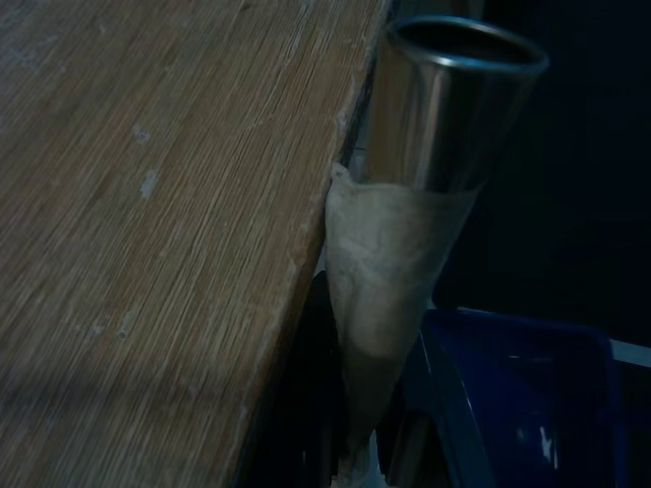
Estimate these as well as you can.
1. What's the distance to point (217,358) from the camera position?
The camera is 6.6 centimeters from point (217,358).
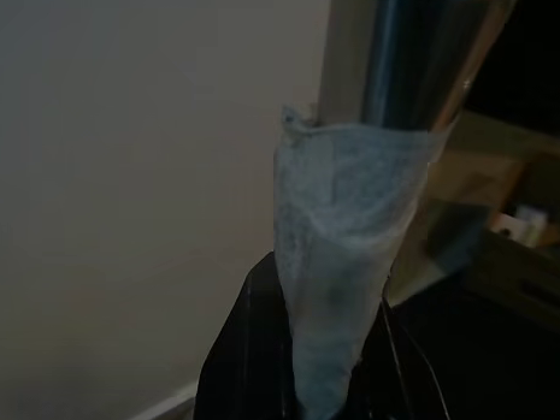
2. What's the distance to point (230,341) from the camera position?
The camera is 7.0 centimeters from point (230,341).
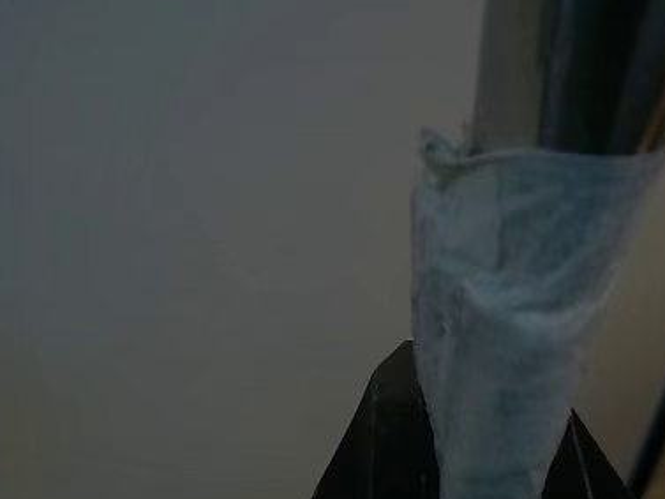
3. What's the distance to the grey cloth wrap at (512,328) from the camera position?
The camera is 5.8 centimeters from the grey cloth wrap at (512,328).
